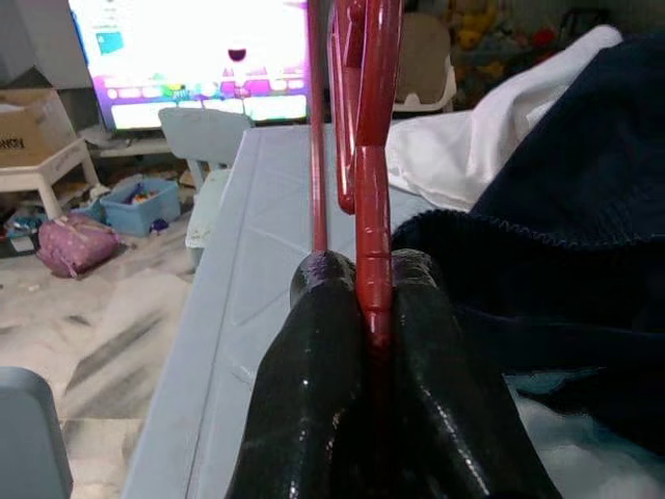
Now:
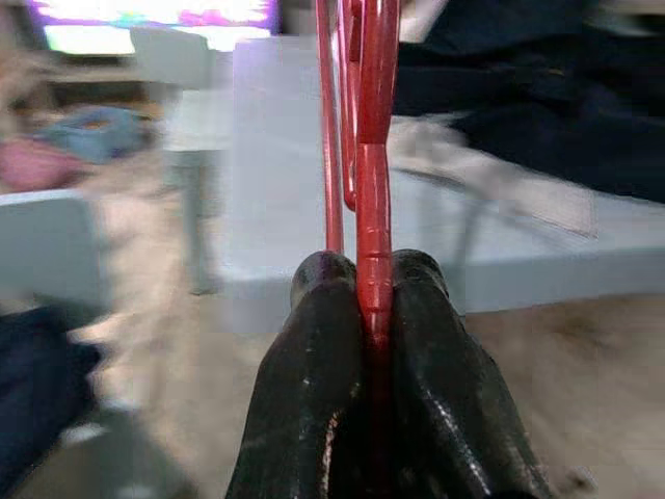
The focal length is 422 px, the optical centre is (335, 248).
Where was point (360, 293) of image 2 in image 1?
on the gripper
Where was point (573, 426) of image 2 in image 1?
out of view
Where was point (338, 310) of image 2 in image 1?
on the gripper
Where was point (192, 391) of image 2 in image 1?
out of view
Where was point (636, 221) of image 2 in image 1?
out of view
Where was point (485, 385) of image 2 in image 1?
on the gripper
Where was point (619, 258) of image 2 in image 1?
out of view
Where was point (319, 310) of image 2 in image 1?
on the gripper
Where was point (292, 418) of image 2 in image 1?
on the gripper
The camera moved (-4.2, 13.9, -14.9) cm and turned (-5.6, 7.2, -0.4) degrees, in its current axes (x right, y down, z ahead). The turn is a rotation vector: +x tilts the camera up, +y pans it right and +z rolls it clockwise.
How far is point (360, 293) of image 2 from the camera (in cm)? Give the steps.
In image 1: it moves with the camera, so can't triangulate
Depth by eye ≈ 7.5 cm
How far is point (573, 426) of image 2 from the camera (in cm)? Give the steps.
In image 1: out of view, so can't triangulate
Depth by eye ≈ 94.9 cm
